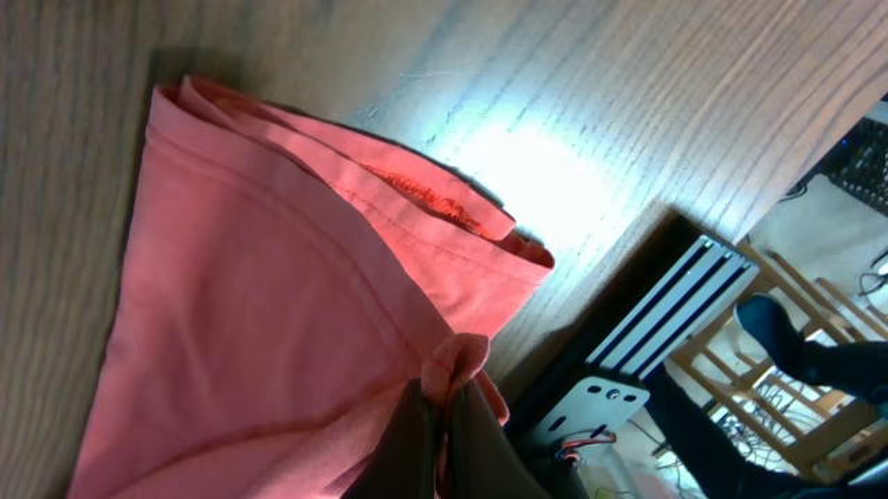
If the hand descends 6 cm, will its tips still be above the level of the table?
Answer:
Yes
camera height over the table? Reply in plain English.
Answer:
The lens's height over the table is 18.0 cm.
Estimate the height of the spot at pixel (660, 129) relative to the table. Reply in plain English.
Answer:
Measured up from the table, the spot at pixel (660, 129) is at 0.0 cm.
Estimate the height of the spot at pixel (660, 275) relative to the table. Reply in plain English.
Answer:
The spot at pixel (660, 275) is 1.7 cm above the table.
